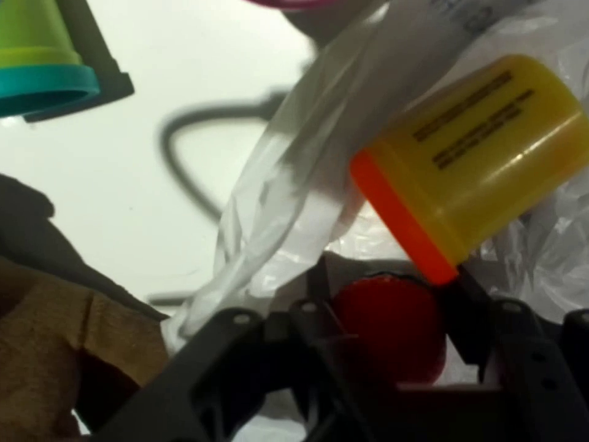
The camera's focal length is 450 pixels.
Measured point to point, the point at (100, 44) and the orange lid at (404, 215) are 129mm apart.
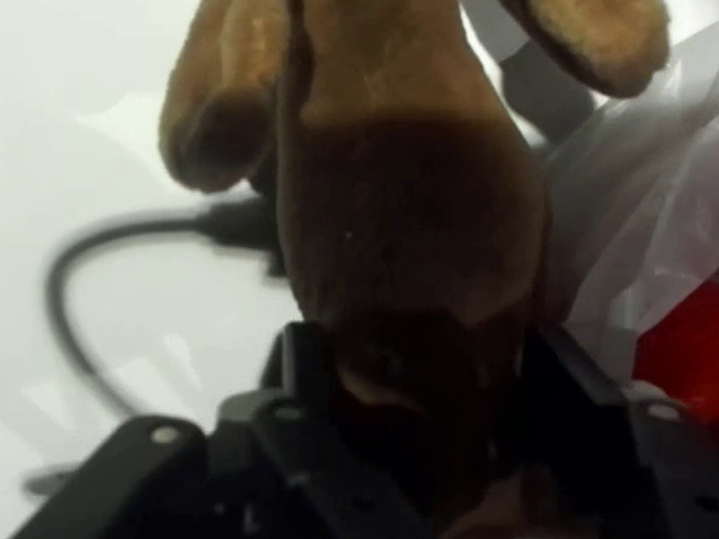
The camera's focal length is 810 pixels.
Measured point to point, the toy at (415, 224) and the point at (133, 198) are 122mm apart.
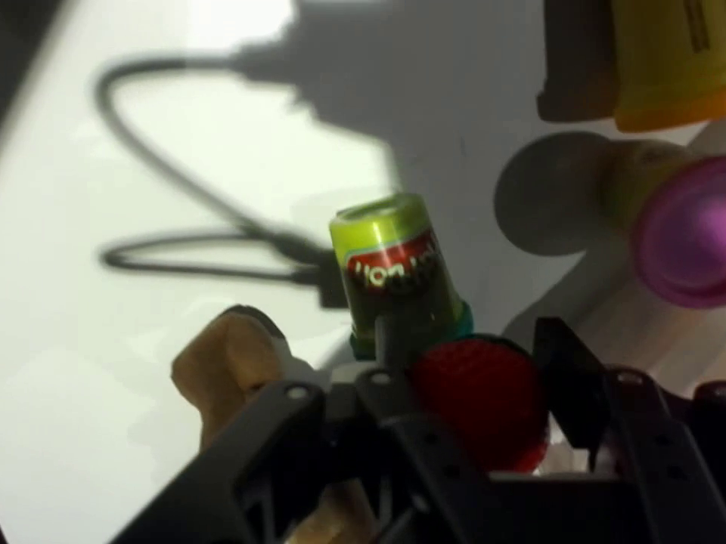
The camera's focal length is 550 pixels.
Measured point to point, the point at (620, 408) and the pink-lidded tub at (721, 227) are 102mm apart.
